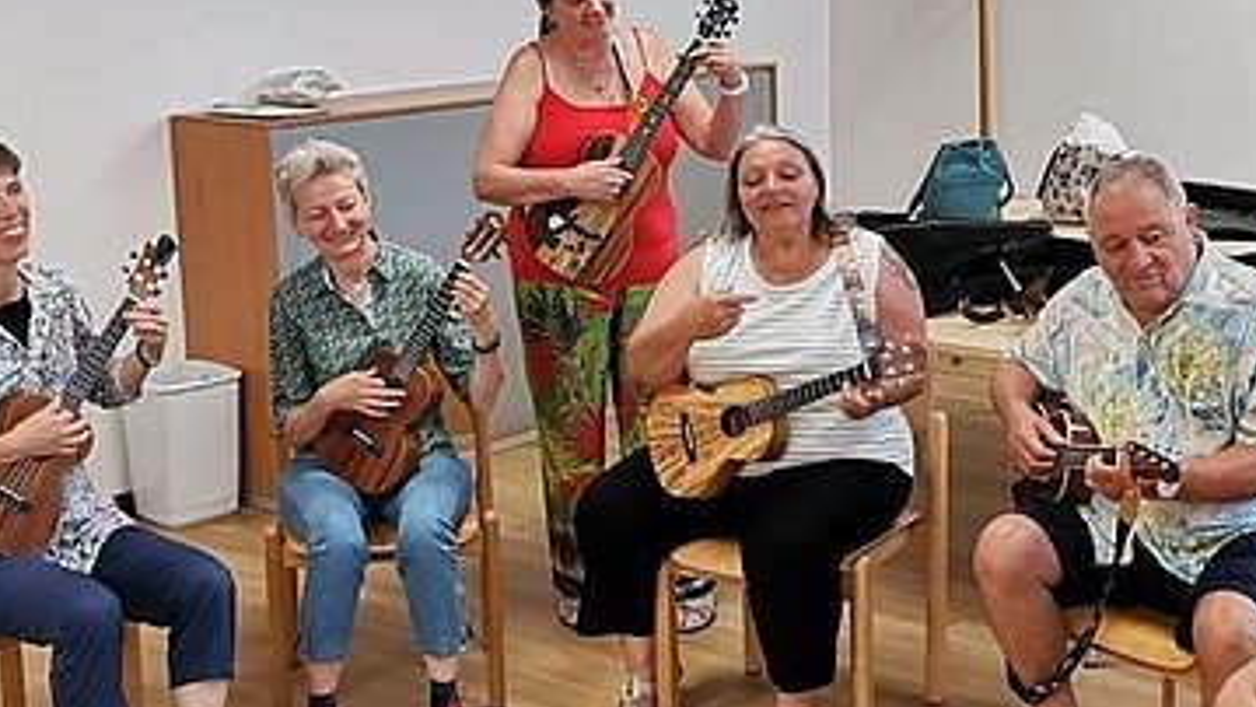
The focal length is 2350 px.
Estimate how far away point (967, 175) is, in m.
4.746
